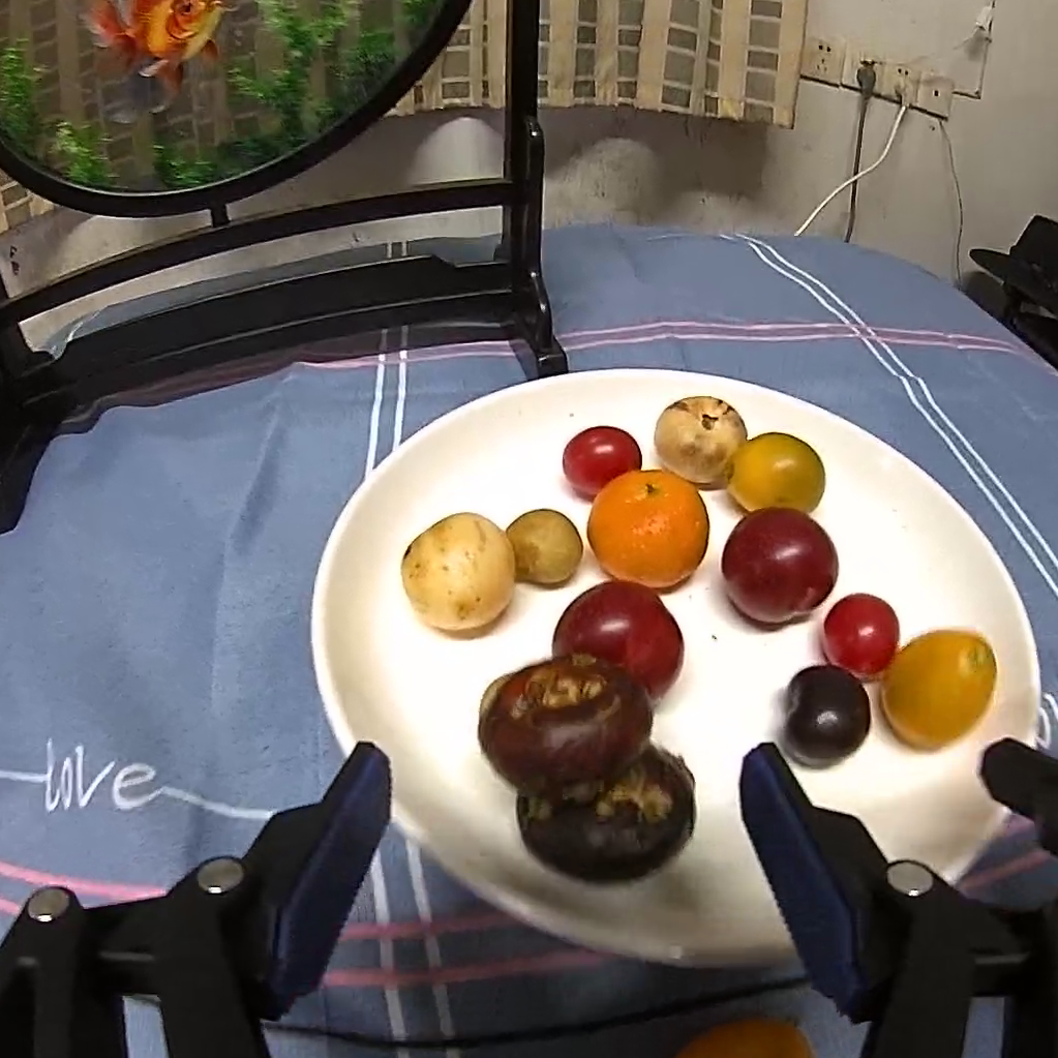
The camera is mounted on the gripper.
<question>What depth would a depth sensor at the camera report for the yellow-orange fruit (cm)? Number only.</question>
<answer>16.4</answer>
<question>Figure out whether the dark brown mangosteen or the white plate is nearer the camera.</question>
<answer>dark brown mangosteen</answer>
<question>Does the dark brown mangosteen measure less than 10 centimeters from side to side?</question>
<answer>yes</answer>
<question>Length of the straight line joining the white plate located at [925, 509] and the dark brown mangosteen located at [567, 721] (cm)? Number only.</question>
<answer>19.7</answer>
